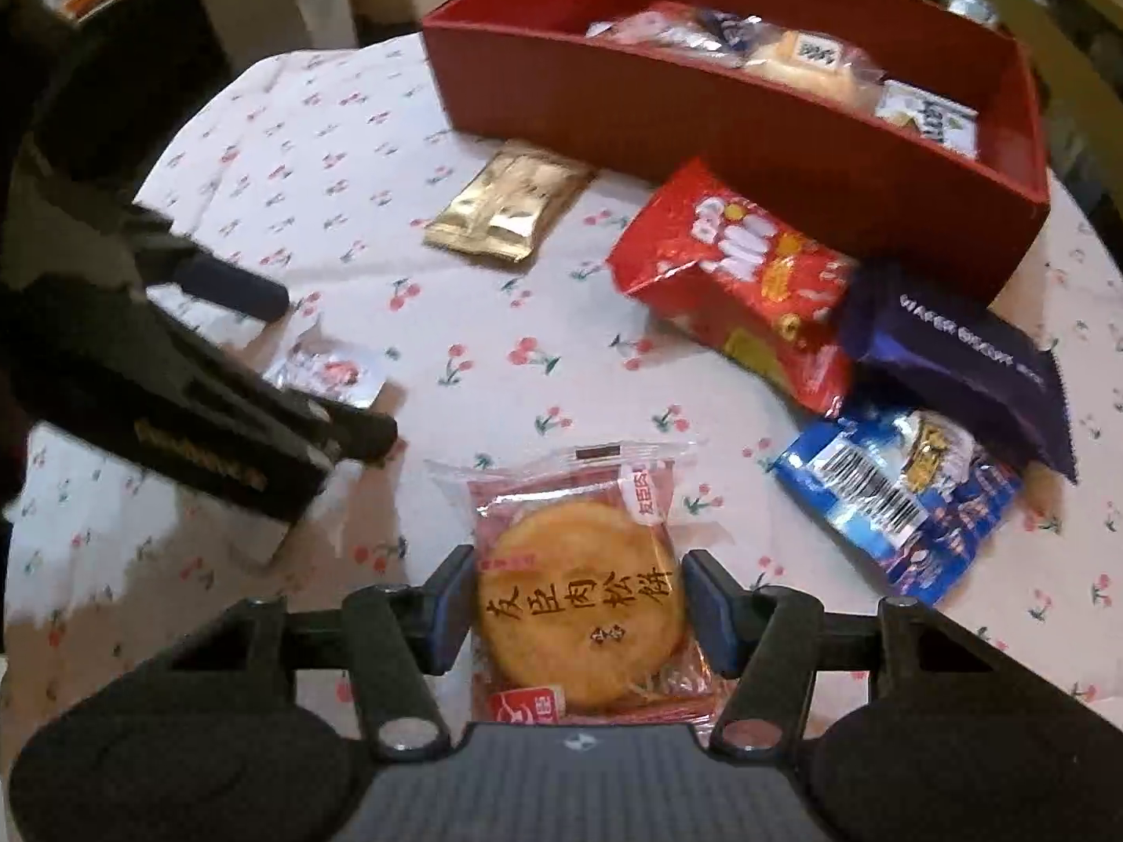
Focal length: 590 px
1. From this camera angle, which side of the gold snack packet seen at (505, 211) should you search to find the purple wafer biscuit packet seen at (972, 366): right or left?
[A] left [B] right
B
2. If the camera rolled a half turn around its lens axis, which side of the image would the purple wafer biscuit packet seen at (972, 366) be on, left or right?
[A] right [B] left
B
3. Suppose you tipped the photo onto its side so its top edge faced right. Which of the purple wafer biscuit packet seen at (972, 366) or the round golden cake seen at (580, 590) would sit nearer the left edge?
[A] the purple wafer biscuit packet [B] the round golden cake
B
